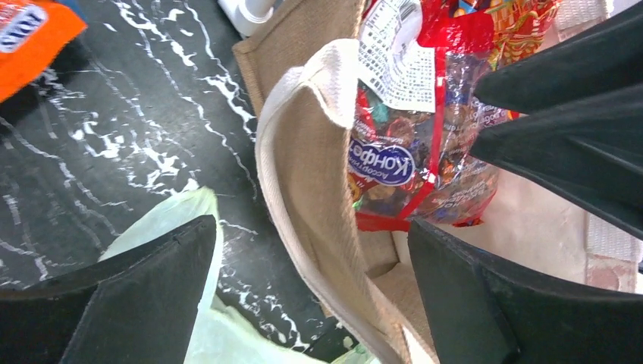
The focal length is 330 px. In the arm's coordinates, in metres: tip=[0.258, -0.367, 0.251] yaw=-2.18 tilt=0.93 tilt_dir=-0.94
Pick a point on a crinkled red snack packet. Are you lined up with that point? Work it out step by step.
Crinkled red snack packet: at (41, 24)
Spot straight below the gripper: (227, 198)
Offset right in the image: about -0.150 m
Offset up in the image: about 0.139 m
Image right, in the arm's axes = (cos(yaw), sin(yaw)) = (cos(-2.18), sin(-2.18)) = (-0.572, -0.820)
Image up, in the arm's axes = (-sin(yaw), cos(yaw)) = (0.820, -0.572)
Move = offset right * image right + offset up * image up = -0.150 * (-0.572, -0.820) + 0.139 * (0.820, -0.572) = (0.200, 0.043) m
Goal = tip + move = (0.258, -0.367) + (0.200, 0.043) = (0.458, -0.324) m
Length of the move = sqrt(0.200^2 + 0.043^2) = 0.205 m
Lined up (within 0.02 m)? 0.205 >= 0.02, so no
